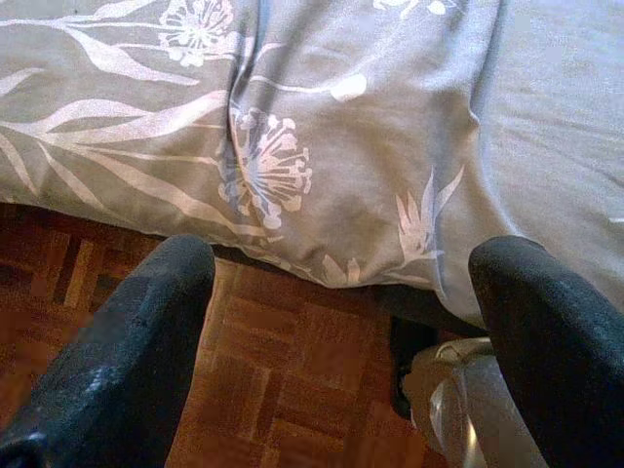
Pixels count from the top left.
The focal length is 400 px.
[request] I'm trying to figure out if pixel (236, 388) or pixel (396, 143) is closer to the camera. Which?
[reply] pixel (396, 143)
[request] Tell me the distance from the camera to pixel (395, 153).
[reply] approx. 22.6 cm
[request] Compared to pixel (524, 305), how much farther from the lens is pixel (223, 137)?
[reply] approx. 16.6 cm
[request] Distance of pixel (342, 390) from the lens?
[reply] approx. 65.7 cm
[request] From the viewpoint of this shot, is pixel (303, 362) under 40 cm away? Reply YES or NO.
[reply] NO
